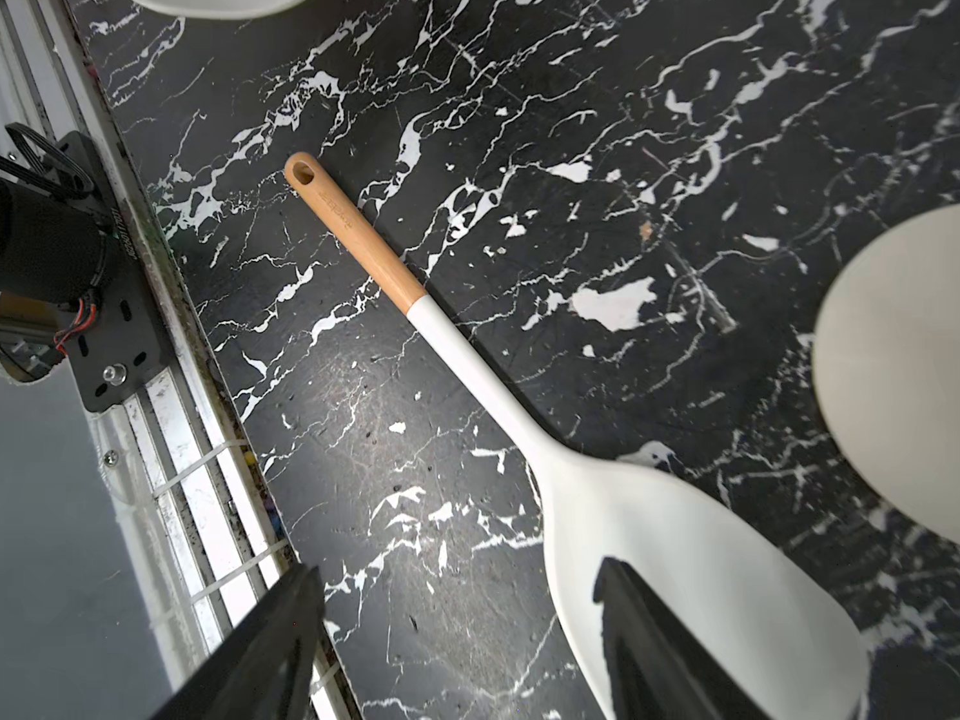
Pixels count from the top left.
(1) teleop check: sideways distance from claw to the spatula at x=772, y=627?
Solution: Right 0.129 m.
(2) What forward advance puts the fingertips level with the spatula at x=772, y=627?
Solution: 0.049 m.
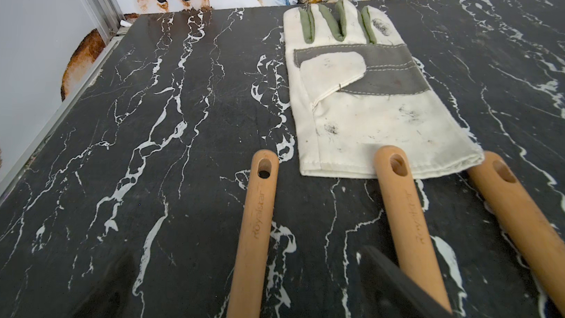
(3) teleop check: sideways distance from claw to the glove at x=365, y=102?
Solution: Right 0.108 m.
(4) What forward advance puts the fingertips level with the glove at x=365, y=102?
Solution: 0.139 m.
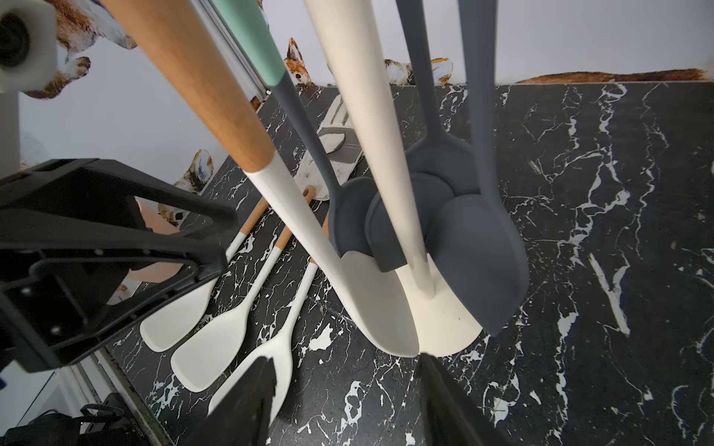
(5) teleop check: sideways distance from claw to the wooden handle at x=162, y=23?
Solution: Left 0.041 m.
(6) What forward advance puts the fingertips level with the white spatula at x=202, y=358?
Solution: 0.186 m.
